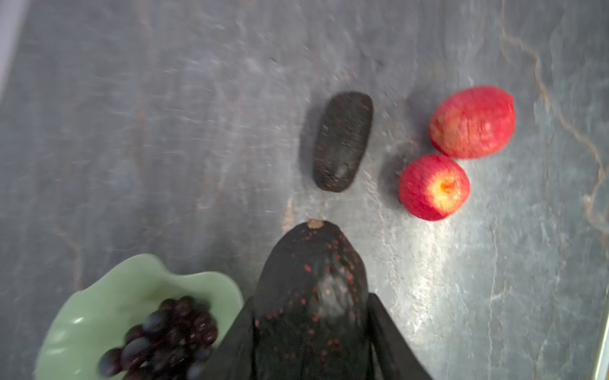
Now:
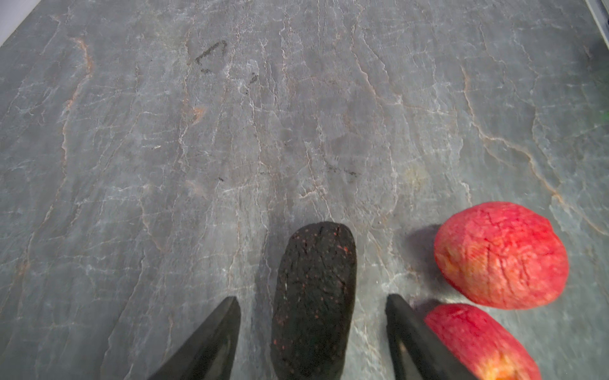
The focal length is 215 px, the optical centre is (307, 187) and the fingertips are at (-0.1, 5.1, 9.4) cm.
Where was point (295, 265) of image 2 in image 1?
[332, 115]
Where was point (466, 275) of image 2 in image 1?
[445, 134]
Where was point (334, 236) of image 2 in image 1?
[361, 100]
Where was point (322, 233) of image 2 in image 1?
[352, 97]
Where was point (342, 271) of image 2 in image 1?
[363, 120]
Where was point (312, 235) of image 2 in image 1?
[345, 97]
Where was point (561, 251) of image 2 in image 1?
[511, 117]
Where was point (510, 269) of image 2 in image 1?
[472, 125]
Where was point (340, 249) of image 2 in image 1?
[364, 108]
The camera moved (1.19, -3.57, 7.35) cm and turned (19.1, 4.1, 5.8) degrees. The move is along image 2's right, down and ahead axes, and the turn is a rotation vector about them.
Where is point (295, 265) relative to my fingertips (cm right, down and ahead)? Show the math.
In image 1: (332, 115)
Lens distortion: small, but non-square pixels can throw off triangulation
Depth by eye: about 11.8 cm
Right of the camera: about -0.6 cm
Down from the camera: about 4.1 cm
From the fingertips = (right, down, depth) - fingertips = (-0.6, 4.1, 11.8) - (-0.1, 5.1, 9.4) = (-0.5, -1.0, 2.4) cm
Would closing now pinch that exact spot? no
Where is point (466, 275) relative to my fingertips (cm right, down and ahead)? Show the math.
In image 1: (445, 134)
Lens distortion: small, but non-square pixels can throw off triangulation
Depth by eye: about 11.8 cm
Right of the camera: about 8.8 cm
Down from the camera: about 4.6 cm
From the fingertips = (right, down, depth) - fingertips = (8.8, 4.6, 11.8) - (-0.1, 5.1, 9.4) = (8.9, -0.5, 2.4) cm
Would closing now pinch that exact spot? no
